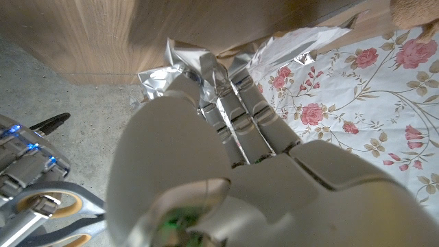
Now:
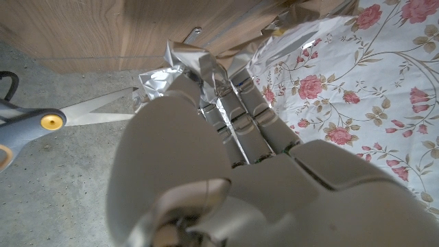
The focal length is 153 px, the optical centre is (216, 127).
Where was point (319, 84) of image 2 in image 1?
[320, 112]
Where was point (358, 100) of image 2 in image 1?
[357, 131]
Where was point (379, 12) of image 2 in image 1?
[376, 55]
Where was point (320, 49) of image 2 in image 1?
[322, 81]
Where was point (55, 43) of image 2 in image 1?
[81, 63]
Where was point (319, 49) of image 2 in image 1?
[321, 81]
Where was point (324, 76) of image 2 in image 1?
[325, 105]
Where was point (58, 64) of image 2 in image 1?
[77, 78]
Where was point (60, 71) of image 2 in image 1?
[76, 83]
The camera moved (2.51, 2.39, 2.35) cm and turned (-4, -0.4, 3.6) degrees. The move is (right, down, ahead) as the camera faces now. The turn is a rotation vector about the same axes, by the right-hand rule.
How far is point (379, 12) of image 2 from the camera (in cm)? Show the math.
In image 1: (376, 55)
Lens distortion: small, but non-square pixels can throw off triangulation
Depth by eye ≈ 38.1 cm
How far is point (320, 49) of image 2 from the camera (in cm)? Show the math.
In image 1: (322, 81)
Lens distortion: small, but non-square pixels can throw off triangulation
Depth by eye ≈ 50.2 cm
